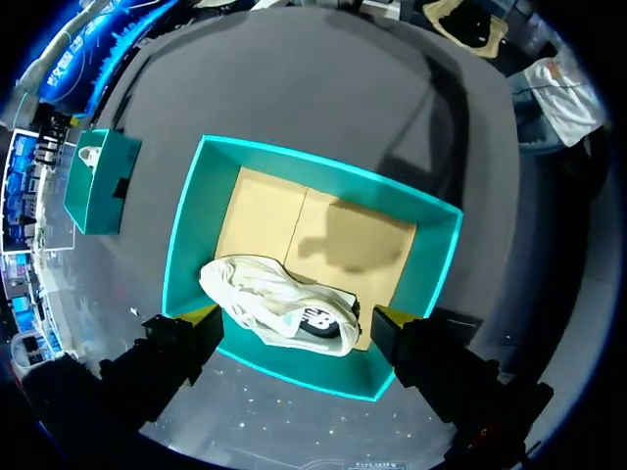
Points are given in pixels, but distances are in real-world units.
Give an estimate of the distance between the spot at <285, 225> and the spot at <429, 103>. About 16.6 inches
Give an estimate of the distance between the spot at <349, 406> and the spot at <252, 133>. About 26.2 inches
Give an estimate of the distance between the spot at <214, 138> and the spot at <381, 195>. About 9.7 inches
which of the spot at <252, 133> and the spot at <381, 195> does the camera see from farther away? The spot at <252, 133>
